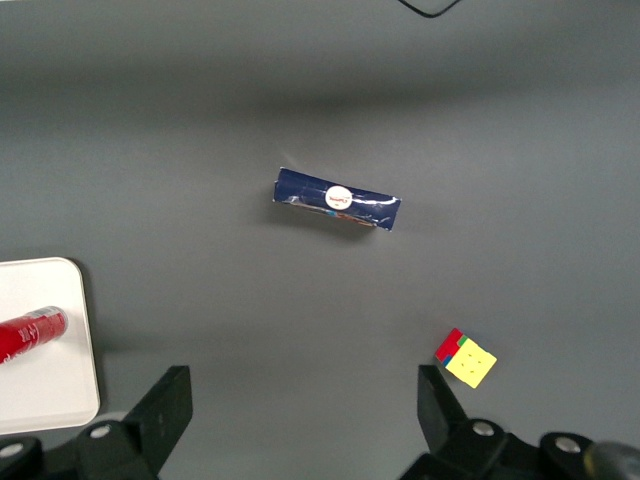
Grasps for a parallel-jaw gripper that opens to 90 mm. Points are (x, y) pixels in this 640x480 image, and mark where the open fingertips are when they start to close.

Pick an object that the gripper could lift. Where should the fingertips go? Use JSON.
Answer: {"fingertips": [[439, 371], [485, 340]]}

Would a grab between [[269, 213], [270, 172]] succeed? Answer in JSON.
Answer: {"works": false, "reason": "slips"}

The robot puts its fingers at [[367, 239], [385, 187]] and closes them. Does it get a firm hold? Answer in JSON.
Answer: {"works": false, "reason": "off_balance"}

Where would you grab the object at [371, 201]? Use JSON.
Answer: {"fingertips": [[330, 219], [341, 178]]}

